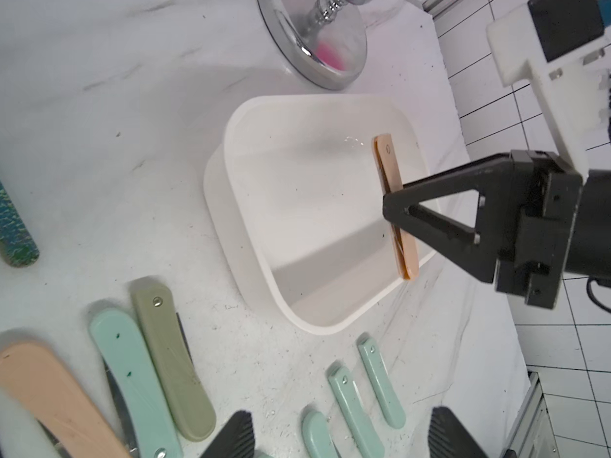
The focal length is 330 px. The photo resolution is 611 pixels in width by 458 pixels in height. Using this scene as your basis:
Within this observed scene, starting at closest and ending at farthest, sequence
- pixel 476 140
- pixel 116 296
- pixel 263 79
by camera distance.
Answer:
pixel 116 296 < pixel 263 79 < pixel 476 140

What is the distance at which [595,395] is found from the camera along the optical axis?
56.1cm

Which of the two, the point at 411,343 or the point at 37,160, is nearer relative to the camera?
the point at 37,160

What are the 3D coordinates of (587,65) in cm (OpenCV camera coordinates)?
(14.4, -7.8, 15.9)

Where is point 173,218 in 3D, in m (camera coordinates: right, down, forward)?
(-0.092, -0.006, 0.243)

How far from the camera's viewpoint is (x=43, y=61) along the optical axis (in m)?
0.214

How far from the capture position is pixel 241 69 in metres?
0.310

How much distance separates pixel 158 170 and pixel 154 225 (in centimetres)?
3.7

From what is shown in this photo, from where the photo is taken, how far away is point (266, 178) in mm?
302

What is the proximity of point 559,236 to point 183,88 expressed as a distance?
270 mm

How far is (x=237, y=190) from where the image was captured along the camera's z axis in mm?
207

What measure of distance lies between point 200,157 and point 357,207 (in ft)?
0.592

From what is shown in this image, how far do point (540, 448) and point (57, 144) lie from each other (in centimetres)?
79.8

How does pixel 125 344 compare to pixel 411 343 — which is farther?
pixel 411 343

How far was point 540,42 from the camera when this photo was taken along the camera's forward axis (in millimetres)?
160

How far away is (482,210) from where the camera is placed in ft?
0.609

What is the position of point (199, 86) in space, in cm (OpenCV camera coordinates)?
(-8.5, -10.9, 27.9)

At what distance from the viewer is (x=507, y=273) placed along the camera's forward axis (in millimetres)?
178

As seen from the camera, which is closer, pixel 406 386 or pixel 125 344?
pixel 125 344

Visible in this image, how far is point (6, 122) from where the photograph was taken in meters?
0.196

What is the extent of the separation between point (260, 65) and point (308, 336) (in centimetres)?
24.5

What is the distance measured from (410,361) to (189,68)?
362 millimetres

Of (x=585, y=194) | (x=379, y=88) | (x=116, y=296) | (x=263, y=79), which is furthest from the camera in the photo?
(x=379, y=88)
